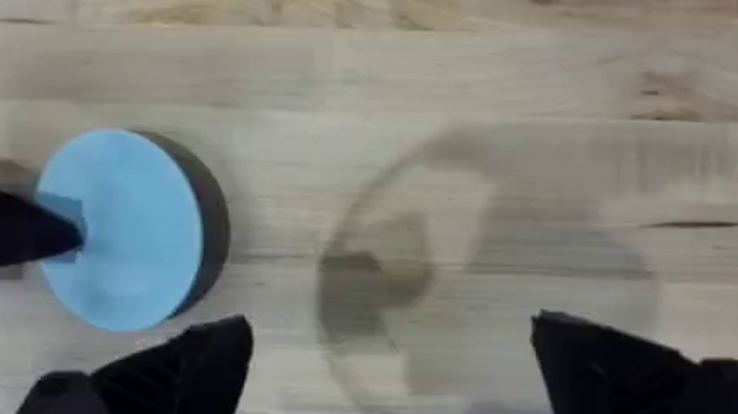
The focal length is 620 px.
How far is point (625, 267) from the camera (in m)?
0.363
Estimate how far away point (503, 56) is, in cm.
34.9
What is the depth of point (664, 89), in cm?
34.8
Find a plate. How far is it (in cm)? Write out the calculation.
Position in the image: (128, 226)
Edges: (124, 129), (143, 327)
Apparent size = sqrt((143 - 124)^2 + (327 - 129)^2) = 199 px
Actual size: about 11.1 cm
Depth = focal length * actual size / apparent size = 620 * 11.1 / 199 = 34.6 cm
